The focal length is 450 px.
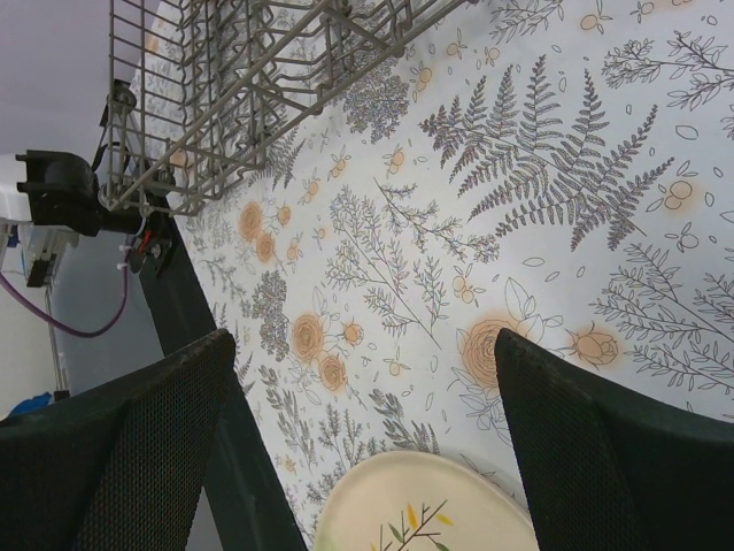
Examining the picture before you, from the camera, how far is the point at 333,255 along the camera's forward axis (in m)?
0.366

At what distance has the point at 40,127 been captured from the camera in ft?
2.548

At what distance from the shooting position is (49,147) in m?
0.809

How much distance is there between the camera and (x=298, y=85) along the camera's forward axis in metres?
0.419

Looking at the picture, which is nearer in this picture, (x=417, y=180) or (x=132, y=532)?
(x=132, y=532)

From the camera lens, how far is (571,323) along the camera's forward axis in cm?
23.5

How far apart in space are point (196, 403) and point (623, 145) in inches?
8.93

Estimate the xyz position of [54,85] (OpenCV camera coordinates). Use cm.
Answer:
(-51.7, -31.3, 74.1)

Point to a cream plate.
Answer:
[424,511]

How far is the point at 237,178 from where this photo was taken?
480 millimetres

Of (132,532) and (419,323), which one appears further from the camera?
(419,323)

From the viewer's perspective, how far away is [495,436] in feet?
0.849

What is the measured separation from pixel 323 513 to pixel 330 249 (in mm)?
202

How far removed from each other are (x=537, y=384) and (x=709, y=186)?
0.158 metres

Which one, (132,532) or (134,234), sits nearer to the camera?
(132,532)

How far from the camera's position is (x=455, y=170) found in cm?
29.3

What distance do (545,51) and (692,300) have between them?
0.157 meters

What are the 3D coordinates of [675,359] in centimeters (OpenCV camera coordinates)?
(14.0, 3.8, 20.2)
